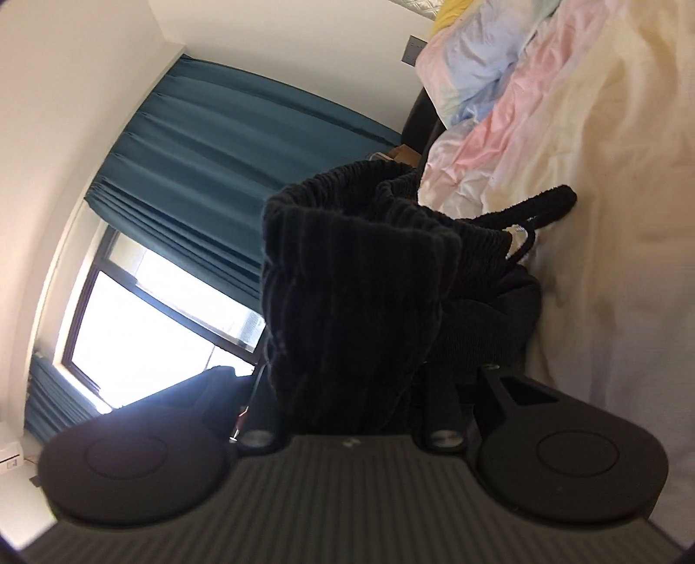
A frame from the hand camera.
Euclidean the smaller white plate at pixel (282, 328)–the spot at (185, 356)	not visible
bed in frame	yes
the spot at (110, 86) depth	4.5 feet
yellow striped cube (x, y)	yellow striped cube not visible
